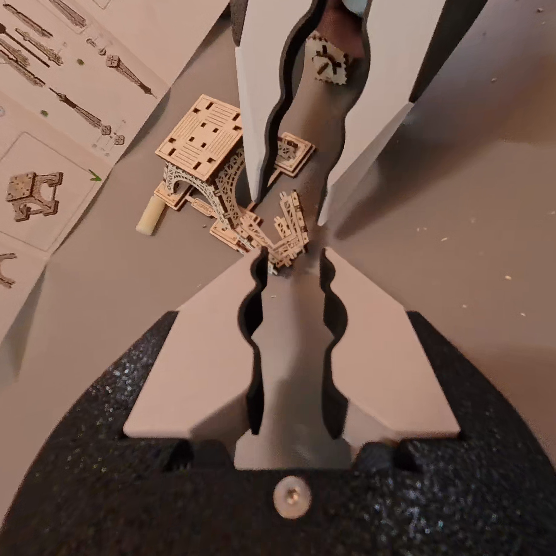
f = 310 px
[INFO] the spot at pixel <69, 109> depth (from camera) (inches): 9
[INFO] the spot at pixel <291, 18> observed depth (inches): 5
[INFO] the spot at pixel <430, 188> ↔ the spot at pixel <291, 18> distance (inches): 4
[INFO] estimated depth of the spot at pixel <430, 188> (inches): 7
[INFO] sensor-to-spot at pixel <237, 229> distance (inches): 7
